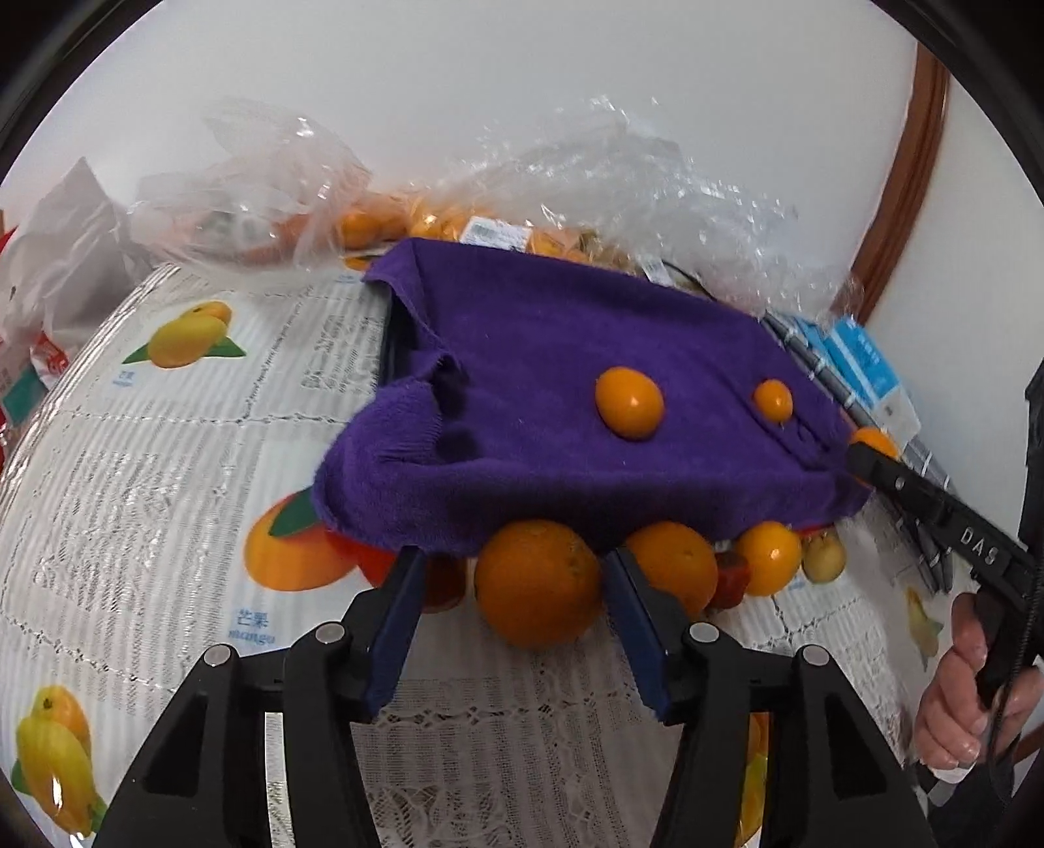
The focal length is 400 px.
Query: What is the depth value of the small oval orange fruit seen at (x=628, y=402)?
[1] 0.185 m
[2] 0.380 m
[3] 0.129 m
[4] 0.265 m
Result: [1] 0.185 m
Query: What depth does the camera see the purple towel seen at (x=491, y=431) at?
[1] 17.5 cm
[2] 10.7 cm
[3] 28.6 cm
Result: [1] 17.5 cm
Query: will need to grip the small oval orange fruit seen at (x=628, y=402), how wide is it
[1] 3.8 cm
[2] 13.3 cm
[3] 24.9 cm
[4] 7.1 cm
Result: [1] 3.8 cm
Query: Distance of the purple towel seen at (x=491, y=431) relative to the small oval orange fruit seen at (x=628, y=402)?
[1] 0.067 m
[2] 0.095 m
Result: [1] 0.067 m
